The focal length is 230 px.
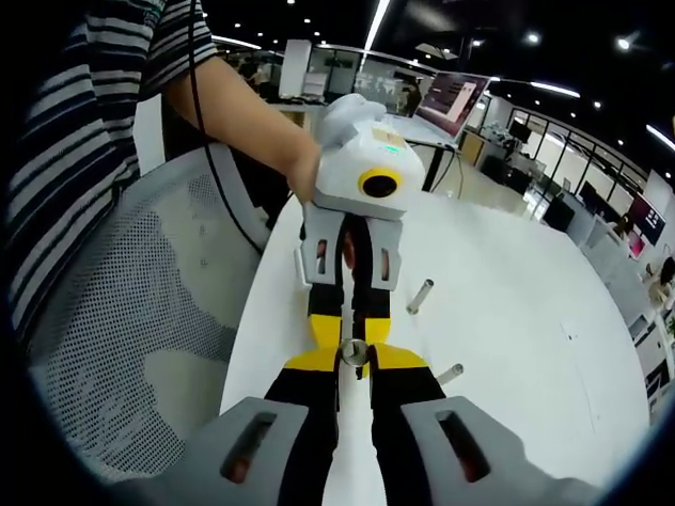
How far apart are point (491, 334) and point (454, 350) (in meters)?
0.082

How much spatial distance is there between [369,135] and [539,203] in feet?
18.356

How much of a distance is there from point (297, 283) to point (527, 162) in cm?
568.3

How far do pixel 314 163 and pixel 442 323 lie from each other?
25.7cm

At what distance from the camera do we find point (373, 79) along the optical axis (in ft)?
13.999

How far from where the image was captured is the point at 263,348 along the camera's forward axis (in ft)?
0.736

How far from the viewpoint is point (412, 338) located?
0.256 metres

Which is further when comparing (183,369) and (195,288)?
(195,288)

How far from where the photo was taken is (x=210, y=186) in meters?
0.251

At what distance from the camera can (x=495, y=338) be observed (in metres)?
0.259

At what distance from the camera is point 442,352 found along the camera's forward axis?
9.54 inches

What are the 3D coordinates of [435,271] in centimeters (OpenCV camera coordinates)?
(16.5, 3.2, 35.7)

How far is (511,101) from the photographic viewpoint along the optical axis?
11.770ft

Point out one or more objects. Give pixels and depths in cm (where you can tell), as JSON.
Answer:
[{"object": "grey mesh chair", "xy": [137, 317]}, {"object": "spring", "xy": [355, 351], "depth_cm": 12.0}]

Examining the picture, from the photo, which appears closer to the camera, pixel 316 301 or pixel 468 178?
pixel 316 301

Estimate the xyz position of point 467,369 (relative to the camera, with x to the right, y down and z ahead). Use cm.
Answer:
(16.1, 14.9, 22.3)

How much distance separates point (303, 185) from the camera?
200 mm

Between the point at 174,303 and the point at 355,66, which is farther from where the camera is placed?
the point at 355,66
